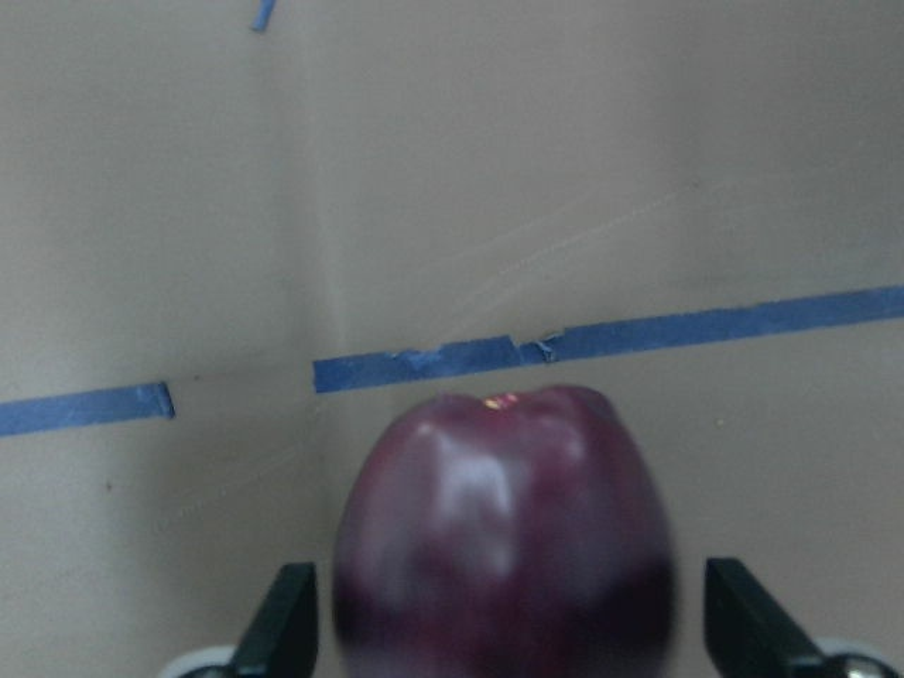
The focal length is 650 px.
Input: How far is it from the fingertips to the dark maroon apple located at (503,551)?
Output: 12mm
